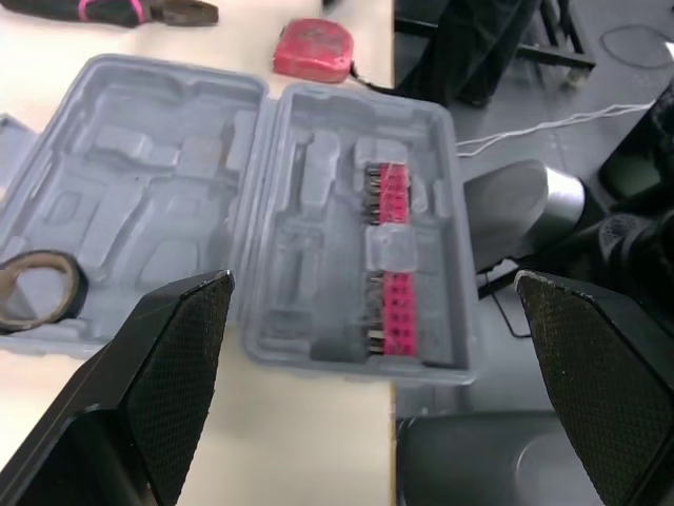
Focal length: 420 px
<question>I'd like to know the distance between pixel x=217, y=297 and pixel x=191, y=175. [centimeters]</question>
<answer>roughly 18 cm</answer>
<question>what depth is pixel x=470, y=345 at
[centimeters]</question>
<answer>It's about 21 cm away.</answer>
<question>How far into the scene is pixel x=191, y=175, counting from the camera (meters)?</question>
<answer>Somewhere near 0.25 m.</answer>
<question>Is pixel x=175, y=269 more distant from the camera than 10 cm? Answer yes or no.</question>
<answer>Yes</answer>
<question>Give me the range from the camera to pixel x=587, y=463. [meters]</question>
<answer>Depth: 0.07 m.</answer>
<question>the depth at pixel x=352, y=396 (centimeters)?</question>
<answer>I'd say 21 cm.</answer>
